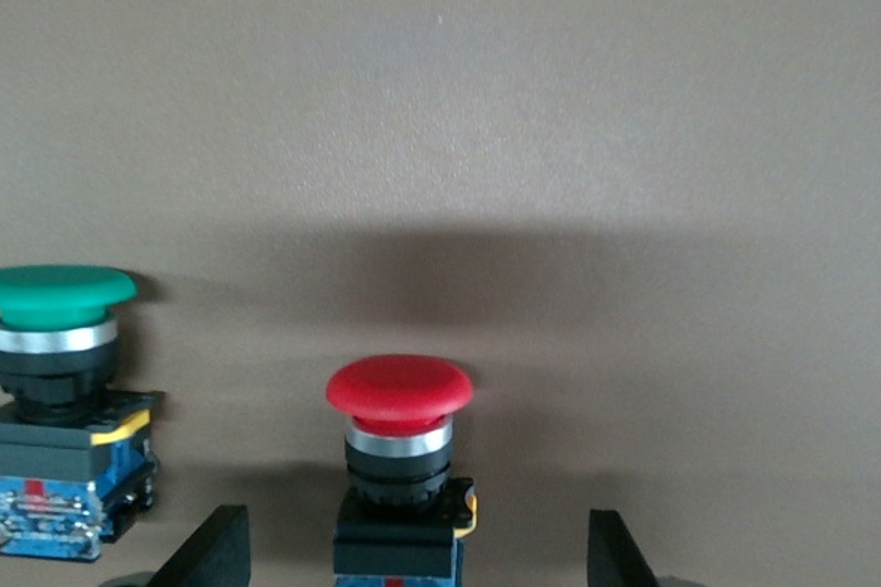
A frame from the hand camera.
[request] Need the left-right offset of the red button at (400,446) wrt the fingertips. Give it in m. Use signs: + is right.
[reply] -0.005
[request] What depth would a depth sensor at the camera report for the red button at (400,446)? Give it in m.
[reply] 0.148
[request] The red button at (400,446) relative to the end effector axis, up/down, as seen from the wrist camera? Give it in m. Count down as positive.
[reply] -0.027
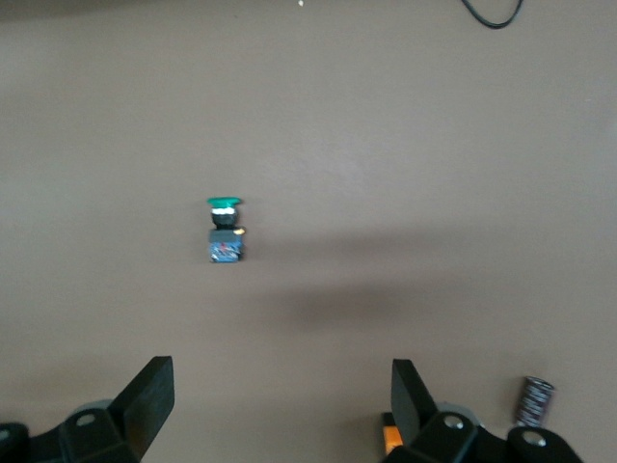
[request] Need the left-right offset of the green-capped button at (224,227) wrt the fingertips. Give it in m. Use signs: + is right.
[reply] -0.091
[request] What depth would a depth sensor at the camera report for the green-capped button at (224,227)? Give it in m.
[reply] 0.448
[request] The green-capped button at (224,227) relative to the end effector axis, up/down, as seen from the wrist camera? Give it in m. Count down as positive.
[reply] -0.033
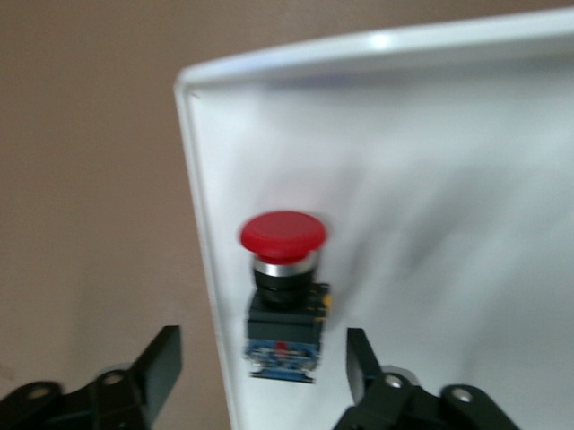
[request] Need the left-right offset of the button wrt the fingertips. Give it in m. Use signs: + is right.
[reply] 0.008
[request] What depth would a depth sensor at the camera report for the button? Give it in m.
[reply] 0.162
[request] The button relative to the end effector axis, up/down, as seen from the wrist camera? Give it in m. Count down as positive.
[reply] -0.051
